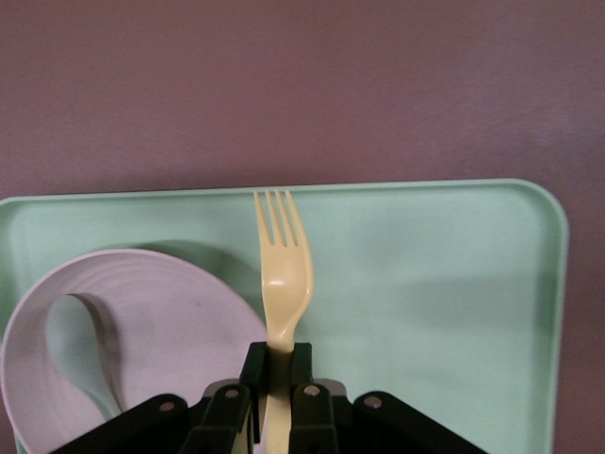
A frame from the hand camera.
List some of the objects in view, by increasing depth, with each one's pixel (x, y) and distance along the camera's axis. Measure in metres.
- green tray: [443, 298], 0.232 m
- light blue spoon: [73, 347], 0.240 m
- pink plate: [168, 324], 0.250 m

